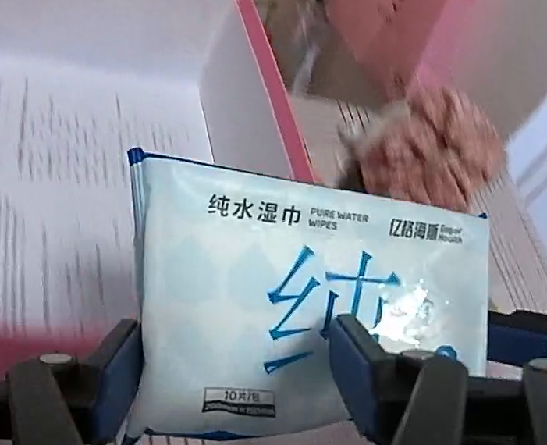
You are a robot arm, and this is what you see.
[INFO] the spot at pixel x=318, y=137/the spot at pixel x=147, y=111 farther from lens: The spot at pixel x=318, y=137.
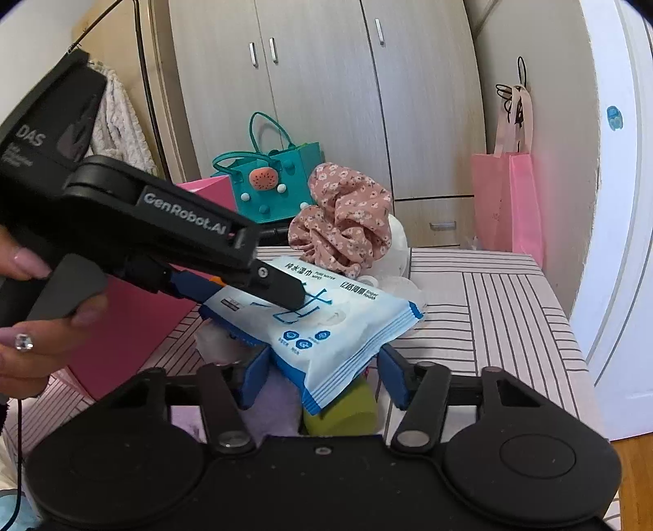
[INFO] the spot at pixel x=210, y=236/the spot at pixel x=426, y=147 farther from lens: The spot at pixel x=426, y=147.
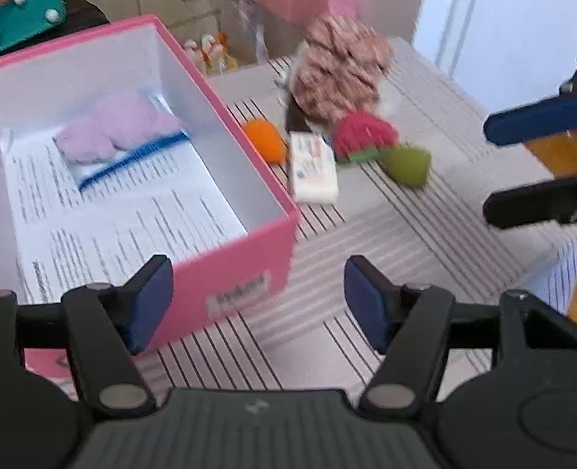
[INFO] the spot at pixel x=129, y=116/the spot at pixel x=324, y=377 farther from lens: The spot at pixel x=129, y=116.
